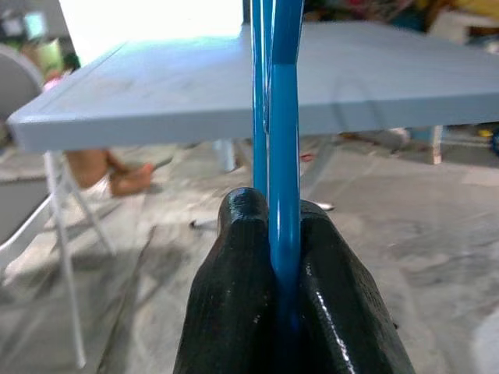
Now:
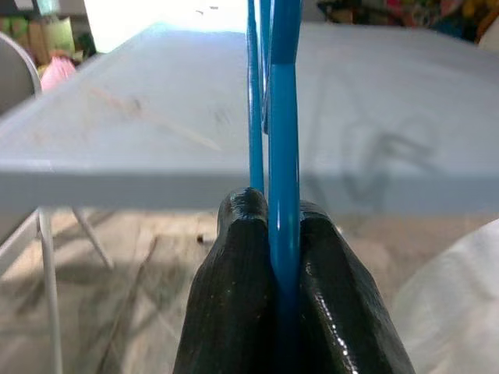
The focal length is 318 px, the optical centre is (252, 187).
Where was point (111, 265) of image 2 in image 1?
[115, 253]
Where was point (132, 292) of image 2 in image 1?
[135, 273]
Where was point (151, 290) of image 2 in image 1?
[152, 270]
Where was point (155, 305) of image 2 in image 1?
[156, 281]
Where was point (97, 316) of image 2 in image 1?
[105, 295]
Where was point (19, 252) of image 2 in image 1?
[37, 230]
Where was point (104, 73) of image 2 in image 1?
[100, 67]
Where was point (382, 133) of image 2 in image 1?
hidden
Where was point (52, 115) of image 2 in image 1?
[69, 92]
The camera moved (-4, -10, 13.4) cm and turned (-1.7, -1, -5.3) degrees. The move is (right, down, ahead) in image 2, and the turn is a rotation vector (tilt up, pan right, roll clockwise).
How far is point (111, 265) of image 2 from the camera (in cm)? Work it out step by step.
Same point in image 1: (115, 253)
Lens distortion: small
Without the rotation = (115, 253) rotated by (1.7, 1, 5.3) degrees = (117, 230)
Disparity in y = 230 - 265 = -35 px
Pixels from centre = 230 - 187 = 43 px
Depth = (focal length · move down - pixels from centre · move ahead) / disparity = (318 · (-10) - 43 · 13.4) / (-35) = (-3180 - 576.2) / (-35) = -3756.2 / (-35) = 107.3 cm
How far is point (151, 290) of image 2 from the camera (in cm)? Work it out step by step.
Same point in image 1: (152, 270)
Lens distortion: small
Without the rotation = (152, 270) rotated by (1.7, 1, 5.3) degrees = (152, 250)
Disparity in y = 250 - 290 = -40 px
Pixels from centre = 250 - 187 = 63 px
Depth = (focal length · move down - pixels from centre · move ahead) / disparity = (318 · (-10) - 63 · 13.4) / (-40) = (-3180 - 844.2) / (-40) = -4024.2 / (-40) = 100.6 cm
